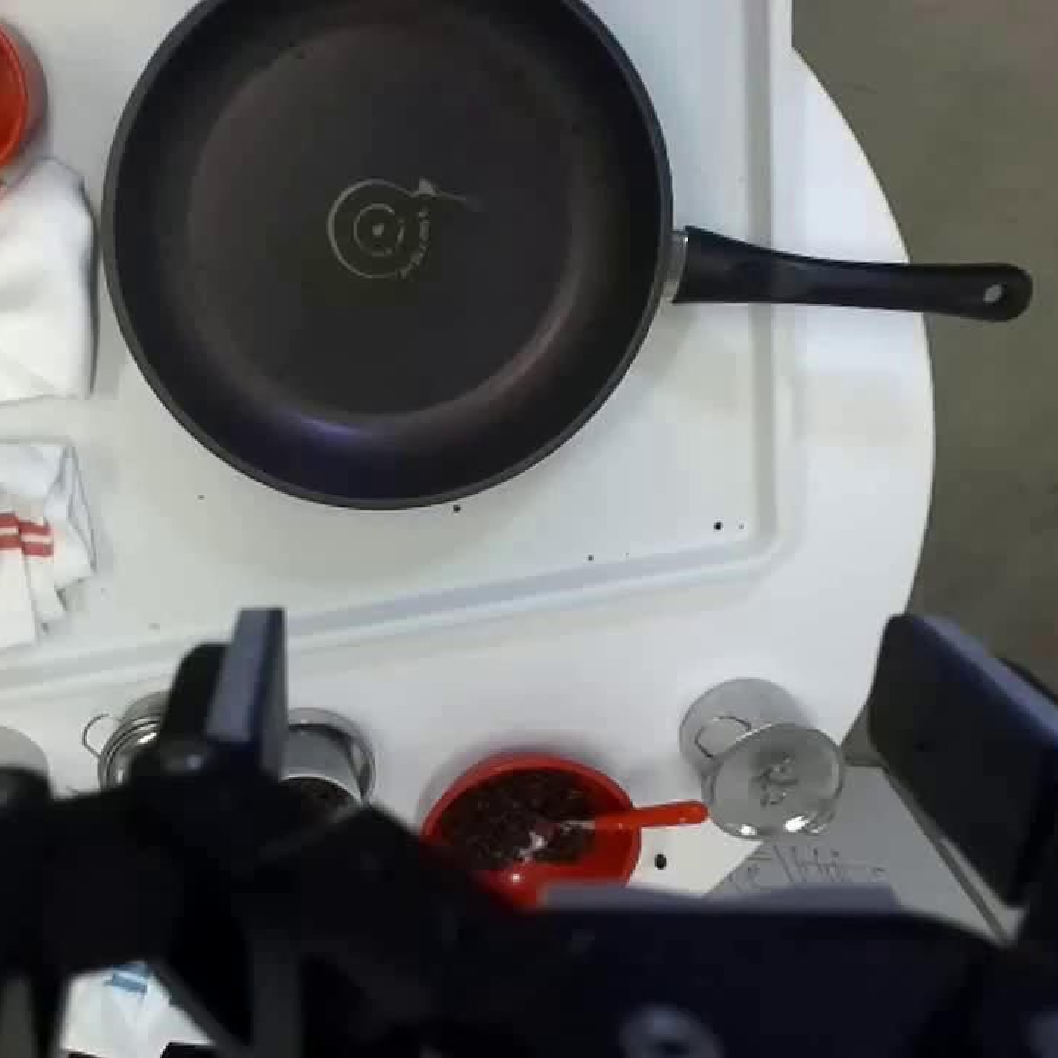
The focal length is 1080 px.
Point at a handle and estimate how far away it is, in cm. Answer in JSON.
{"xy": [733, 269], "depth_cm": 60.4}
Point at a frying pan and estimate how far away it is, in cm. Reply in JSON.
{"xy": [401, 254], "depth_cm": 64.4}
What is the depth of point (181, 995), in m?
0.112
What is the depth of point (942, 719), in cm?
14.4
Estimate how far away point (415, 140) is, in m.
0.617
